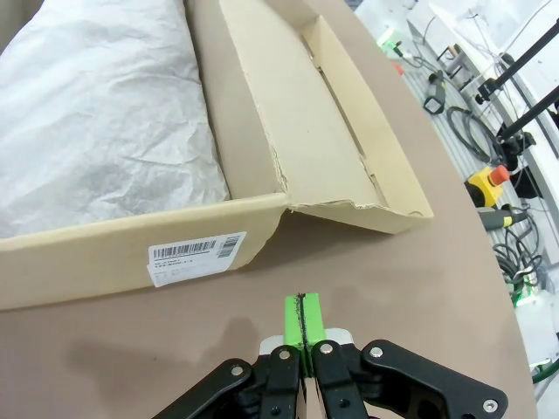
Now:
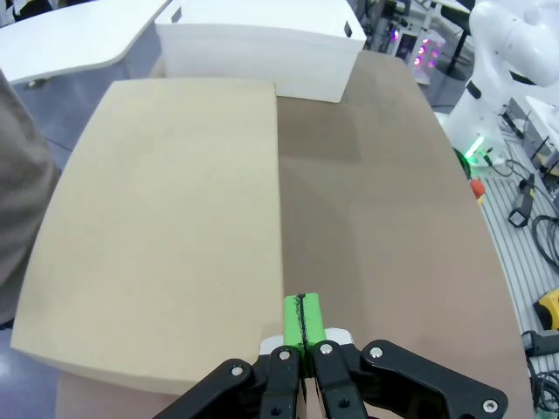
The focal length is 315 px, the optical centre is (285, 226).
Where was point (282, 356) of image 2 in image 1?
on the gripper
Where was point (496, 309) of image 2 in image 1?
[442, 172]
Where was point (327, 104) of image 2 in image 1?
out of view
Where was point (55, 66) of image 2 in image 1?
out of view
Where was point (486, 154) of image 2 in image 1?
[396, 47]
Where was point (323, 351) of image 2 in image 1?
on the gripper
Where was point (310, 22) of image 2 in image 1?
out of view
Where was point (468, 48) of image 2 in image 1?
out of view
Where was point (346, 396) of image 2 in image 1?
on the gripper
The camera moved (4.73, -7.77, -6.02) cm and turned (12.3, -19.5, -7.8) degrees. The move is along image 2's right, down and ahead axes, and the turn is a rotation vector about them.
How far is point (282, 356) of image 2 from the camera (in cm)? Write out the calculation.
Same point in image 1: it moves with the camera, so can't triangulate
Depth: about 10.0 cm
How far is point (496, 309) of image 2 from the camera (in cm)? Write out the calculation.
Same point in image 1: (442, 172)
Lens distortion: too large to triangulate
Depth: about 36.9 cm
